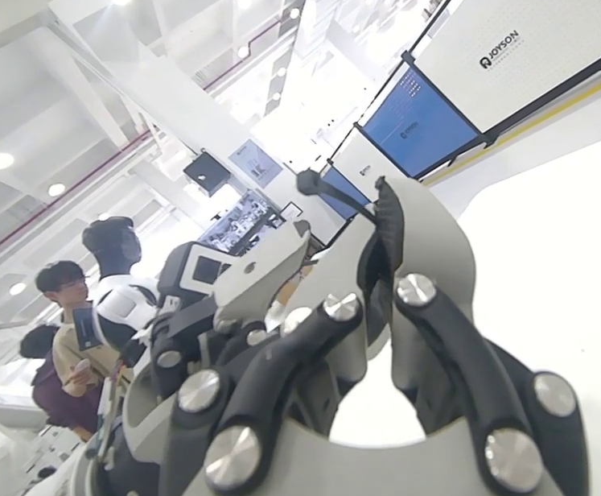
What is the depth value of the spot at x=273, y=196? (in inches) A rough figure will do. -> 199 inches
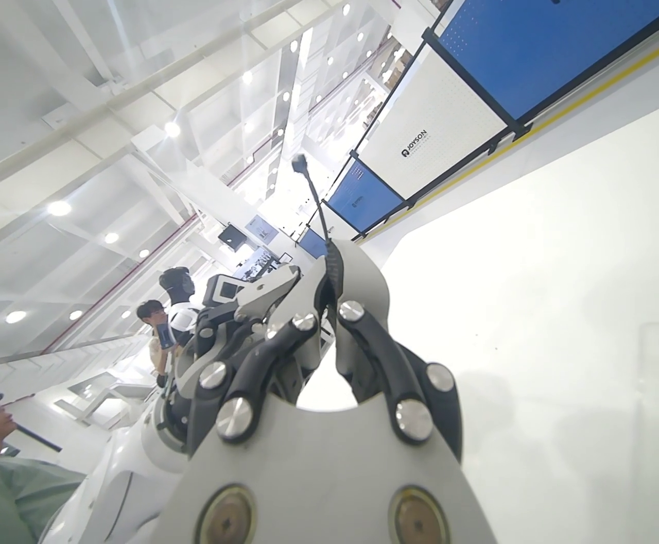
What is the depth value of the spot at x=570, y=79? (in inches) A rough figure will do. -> 62 inches
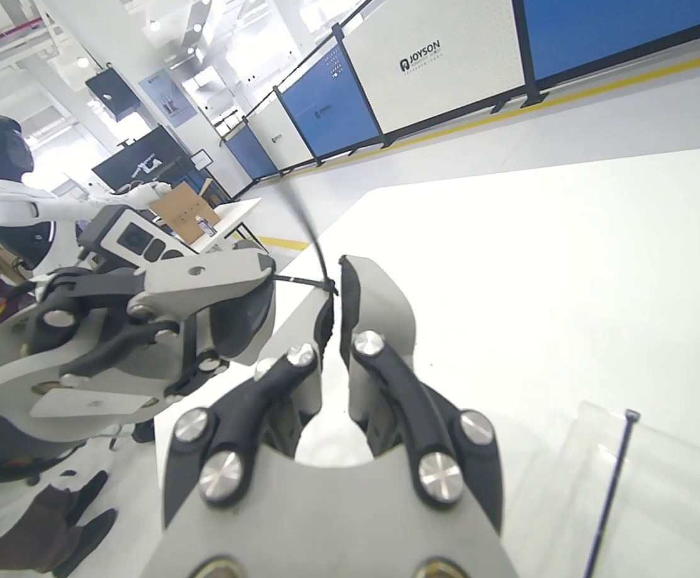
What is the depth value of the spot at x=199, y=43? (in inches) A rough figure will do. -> 166 inches
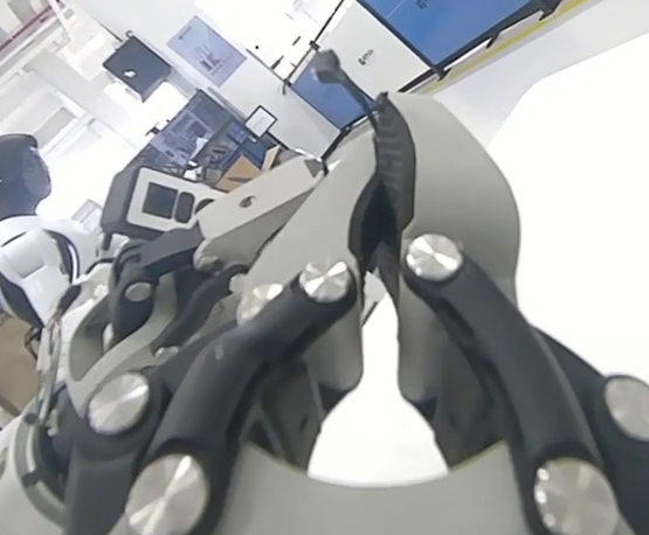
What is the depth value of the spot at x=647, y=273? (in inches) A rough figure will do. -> 12 inches
